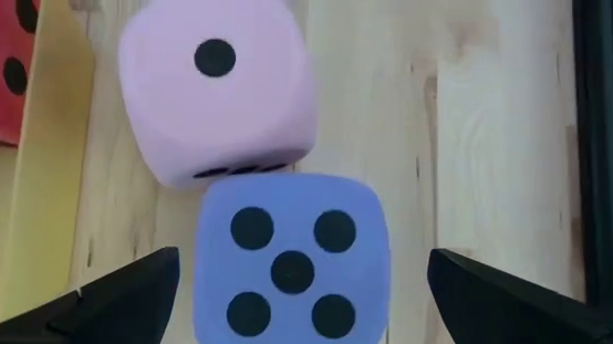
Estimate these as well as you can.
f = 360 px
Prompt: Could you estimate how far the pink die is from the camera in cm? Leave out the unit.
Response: 14.7

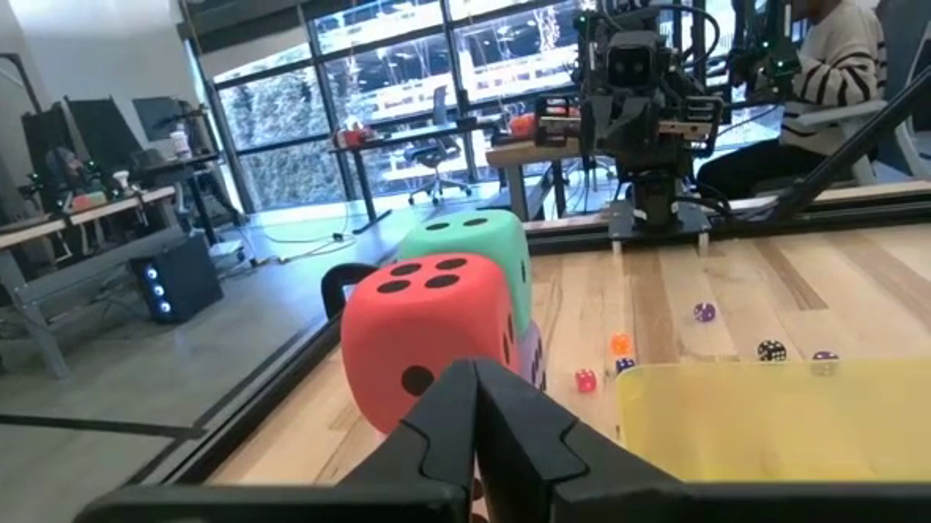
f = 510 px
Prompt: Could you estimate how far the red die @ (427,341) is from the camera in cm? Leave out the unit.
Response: 23.8

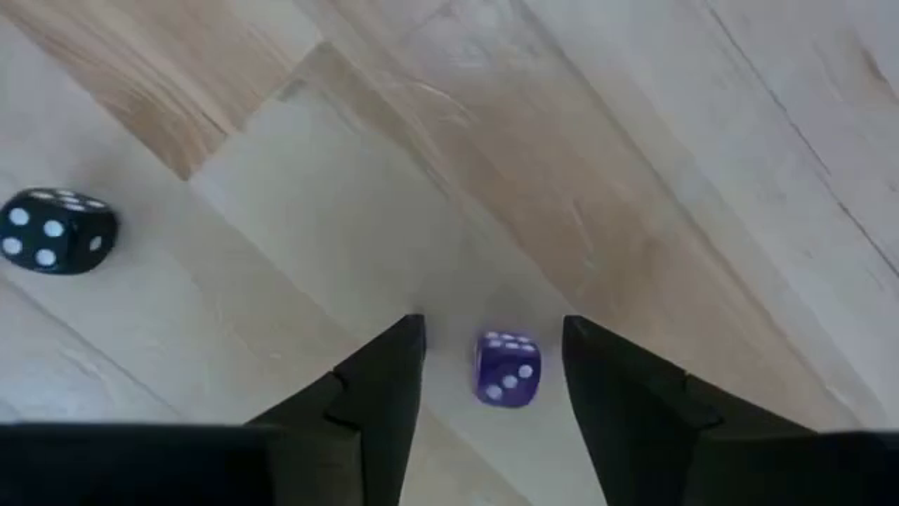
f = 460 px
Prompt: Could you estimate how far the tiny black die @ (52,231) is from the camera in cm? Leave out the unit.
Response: 8.6

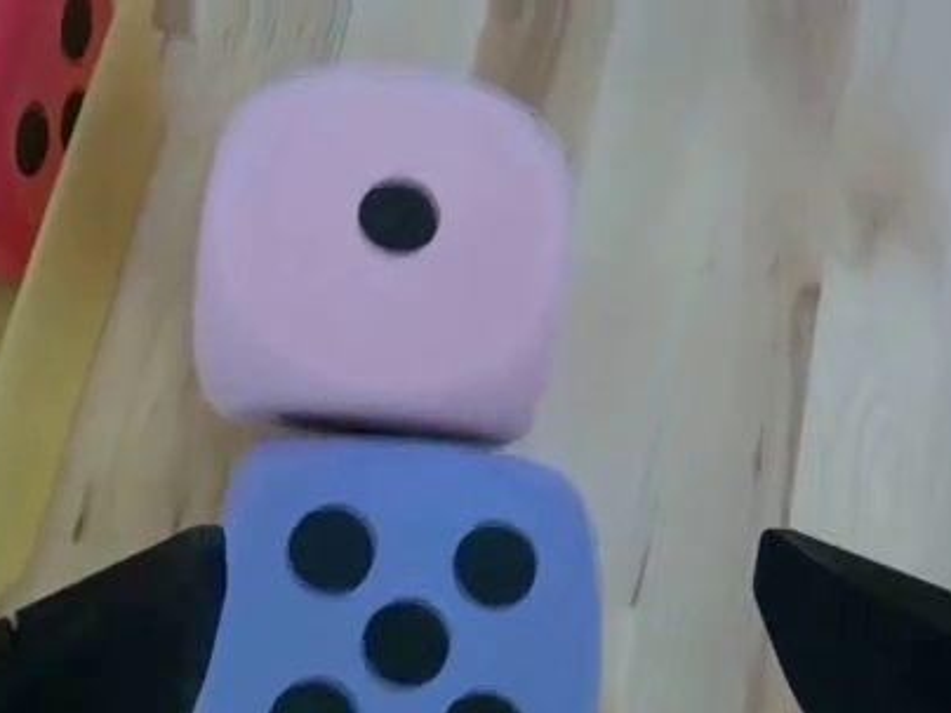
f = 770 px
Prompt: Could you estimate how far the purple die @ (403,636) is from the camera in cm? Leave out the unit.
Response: 14.8

